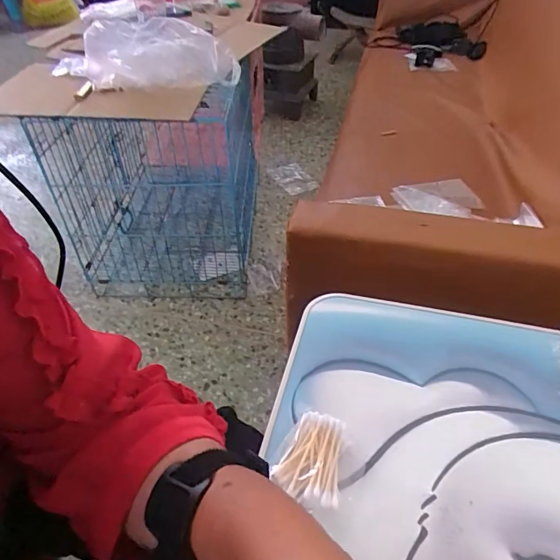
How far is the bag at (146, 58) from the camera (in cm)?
91.3
